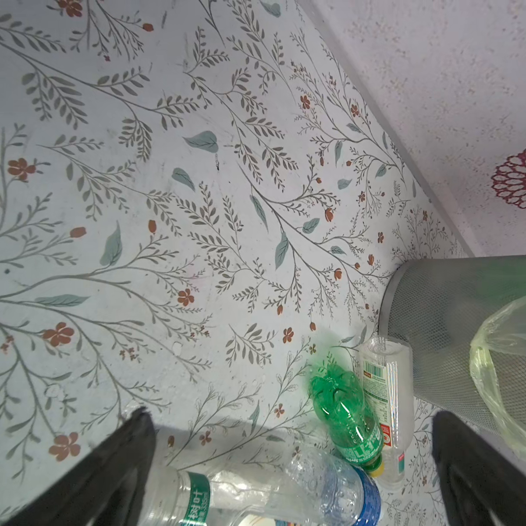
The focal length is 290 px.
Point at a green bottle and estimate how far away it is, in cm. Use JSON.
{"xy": [340, 406], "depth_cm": 32.7}
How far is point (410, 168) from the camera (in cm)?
51.3
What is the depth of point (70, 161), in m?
0.21
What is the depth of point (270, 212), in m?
0.32
